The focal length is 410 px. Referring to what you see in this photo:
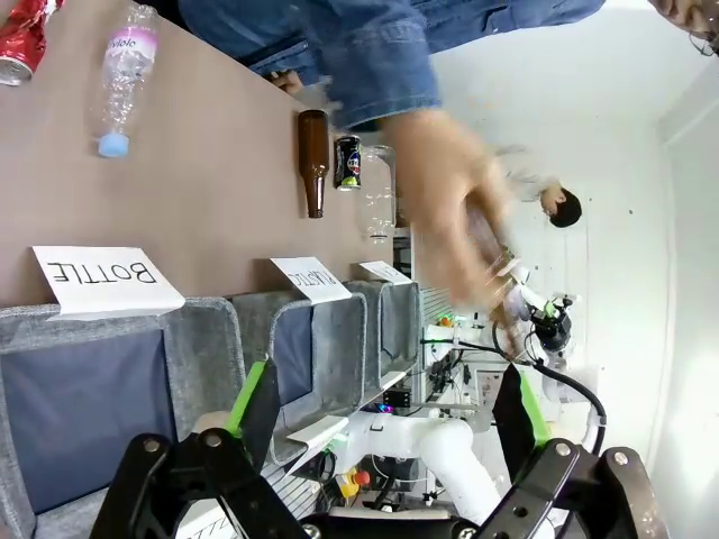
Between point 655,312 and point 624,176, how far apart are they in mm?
1055

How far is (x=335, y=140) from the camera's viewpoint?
0.836 meters

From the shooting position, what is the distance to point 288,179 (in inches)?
26.64

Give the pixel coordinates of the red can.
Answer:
[23,34]

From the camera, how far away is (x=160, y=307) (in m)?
0.335

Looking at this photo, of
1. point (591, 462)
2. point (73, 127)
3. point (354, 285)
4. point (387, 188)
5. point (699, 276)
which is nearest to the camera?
point (591, 462)

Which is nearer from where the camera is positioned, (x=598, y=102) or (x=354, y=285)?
(x=354, y=285)

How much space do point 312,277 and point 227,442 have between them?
52.6 centimetres

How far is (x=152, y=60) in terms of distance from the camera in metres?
0.349

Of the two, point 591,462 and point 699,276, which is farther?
point 699,276

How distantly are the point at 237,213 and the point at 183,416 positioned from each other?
0.288 m

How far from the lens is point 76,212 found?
33.0 centimetres

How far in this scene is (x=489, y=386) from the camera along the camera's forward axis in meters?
2.541

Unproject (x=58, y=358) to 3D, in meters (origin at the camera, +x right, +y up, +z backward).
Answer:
(-0.286, -0.079, -0.308)

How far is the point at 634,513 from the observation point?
2.61 inches

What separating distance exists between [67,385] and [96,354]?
4.6 centimetres

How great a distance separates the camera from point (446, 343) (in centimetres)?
195.9

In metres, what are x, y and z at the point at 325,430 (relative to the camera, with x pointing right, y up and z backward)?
(-0.054, -0.246, -0.614)

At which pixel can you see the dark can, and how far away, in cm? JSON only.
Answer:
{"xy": [348, 164], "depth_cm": 82.5}
